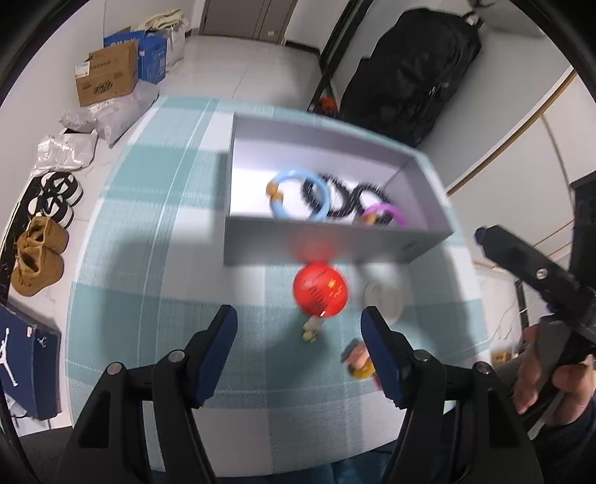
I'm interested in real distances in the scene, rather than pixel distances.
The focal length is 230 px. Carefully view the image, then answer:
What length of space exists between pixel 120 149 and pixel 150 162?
0.761 meters

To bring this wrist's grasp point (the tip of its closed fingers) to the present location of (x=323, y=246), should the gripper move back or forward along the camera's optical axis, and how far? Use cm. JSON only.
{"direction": "forward", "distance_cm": 1.9}

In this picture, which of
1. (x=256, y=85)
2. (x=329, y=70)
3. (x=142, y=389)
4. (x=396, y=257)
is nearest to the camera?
(x=142, y=389)

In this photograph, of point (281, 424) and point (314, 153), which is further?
point (314, 153)

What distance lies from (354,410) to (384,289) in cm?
10.8

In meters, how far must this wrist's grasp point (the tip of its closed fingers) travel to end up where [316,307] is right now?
0.034

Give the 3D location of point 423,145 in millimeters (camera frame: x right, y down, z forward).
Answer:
(311, -267, 460)

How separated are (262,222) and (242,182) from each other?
0.097 metres

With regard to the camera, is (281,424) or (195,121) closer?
(281,424)

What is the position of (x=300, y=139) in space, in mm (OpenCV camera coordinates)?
(2, -96, 176)

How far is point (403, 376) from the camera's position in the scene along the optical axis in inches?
2.55

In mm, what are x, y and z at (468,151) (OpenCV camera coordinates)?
(342, -204, 330)

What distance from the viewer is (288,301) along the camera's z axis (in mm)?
162

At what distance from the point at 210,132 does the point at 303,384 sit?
250mm

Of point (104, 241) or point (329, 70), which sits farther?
point (329, 70)

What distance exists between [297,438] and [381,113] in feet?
1.824

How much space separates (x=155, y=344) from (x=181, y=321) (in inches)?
0.99

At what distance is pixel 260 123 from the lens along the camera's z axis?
0.507 feet

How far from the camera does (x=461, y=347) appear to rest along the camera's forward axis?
19.3 cm

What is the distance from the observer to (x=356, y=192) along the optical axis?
0.744 feet

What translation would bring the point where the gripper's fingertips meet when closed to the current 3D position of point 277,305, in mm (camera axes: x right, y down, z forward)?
(-14, 2, 28)

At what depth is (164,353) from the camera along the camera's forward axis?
0.390 feet

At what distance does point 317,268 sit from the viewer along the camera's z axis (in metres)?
0.174

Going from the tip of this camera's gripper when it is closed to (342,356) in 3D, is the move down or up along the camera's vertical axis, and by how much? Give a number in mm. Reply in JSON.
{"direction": "down", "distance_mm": 41}

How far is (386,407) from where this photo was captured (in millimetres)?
145

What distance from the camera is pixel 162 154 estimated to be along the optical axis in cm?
17.8

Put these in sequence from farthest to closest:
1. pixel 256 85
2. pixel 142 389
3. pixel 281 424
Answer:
pixel 256 85
pixel 281 424
pixel 142 389
